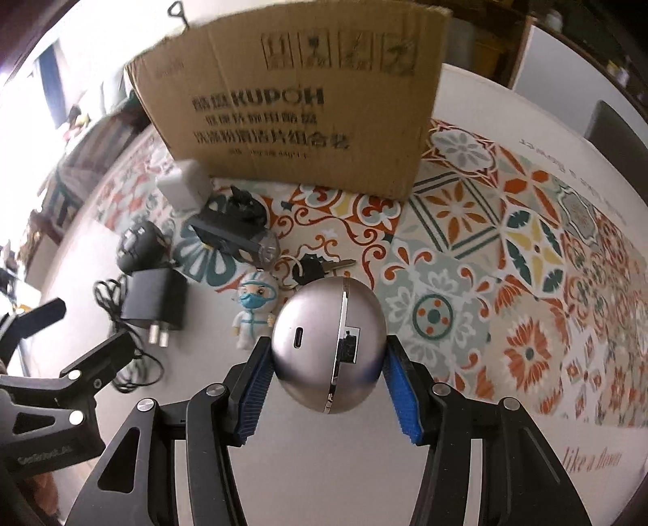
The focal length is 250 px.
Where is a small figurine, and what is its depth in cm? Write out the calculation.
Position in the image: (257, 289)
Edge pixels: (249, 350), (262, 270)
Size in pixels = sqrt((262 - 249)^2 + (350 - 270)^2) = 81 px
Physical size: about 5.2 cm
Distance = focal length * physical size / size in pixels = 250 * 5.2 / 81 = 16.0 cm
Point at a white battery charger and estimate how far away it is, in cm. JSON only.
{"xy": [185, 187], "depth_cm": 18.0}
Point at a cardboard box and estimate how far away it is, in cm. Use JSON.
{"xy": [322, 94], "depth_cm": 11.7}
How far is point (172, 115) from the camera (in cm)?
14.7
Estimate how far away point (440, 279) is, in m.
0.170
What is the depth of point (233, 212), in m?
0.175
